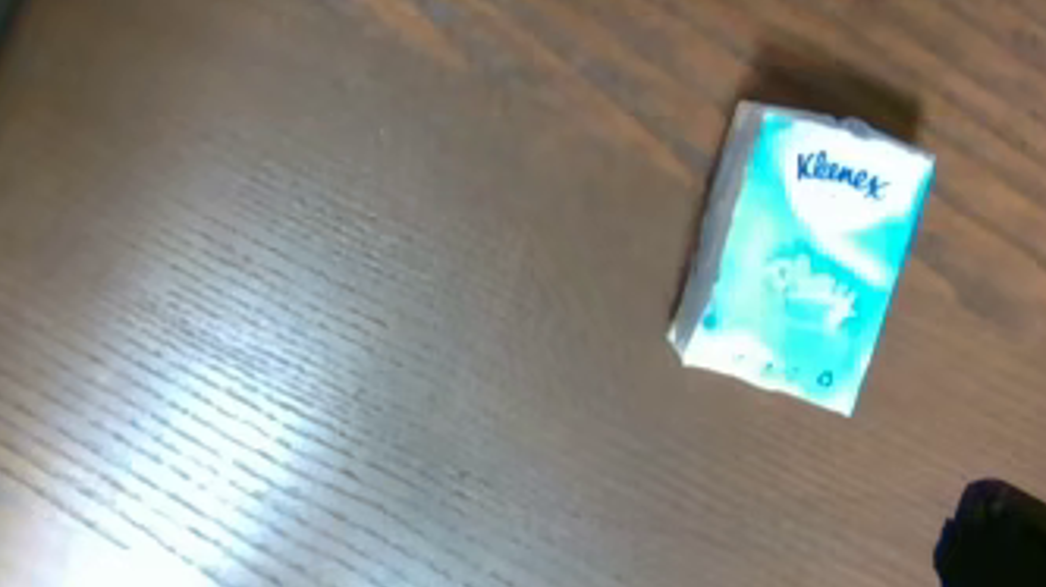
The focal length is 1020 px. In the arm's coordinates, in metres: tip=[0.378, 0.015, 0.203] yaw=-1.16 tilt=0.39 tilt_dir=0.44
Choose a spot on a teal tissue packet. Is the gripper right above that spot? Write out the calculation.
Teal tissue packet: pixel (821, 183)
Where the gripper would land: (445, 243)
Gap right in the picture: about 0.100 m
Gap up in the picture: about 0.023 m
Picture right, in the arm's axes = (cos(yaw), sin(yaw)) = (cos(-1.16), sin(-1.16)) = (0.399, -0.917)
Picture up, in the arm's axes = (-sin(yaw), cos(yaw)) = (0.917, 0.399)
Move = gap right * picture right + gap up * picture up = 0.100 * (0.399, -0.917) + 0.023 * (0.917, 0.399) = (0.061, -0.083) m
New position = tip + move = (0.378, 0.015) + (0.061, -0.083) = (0.439, -0.068) m
Distance to move = sqrt(0.061^2 + (-0.083)^2) = 0.103 m
Lined up (within 0.02 m)? 0.103 >= 0.02, so no
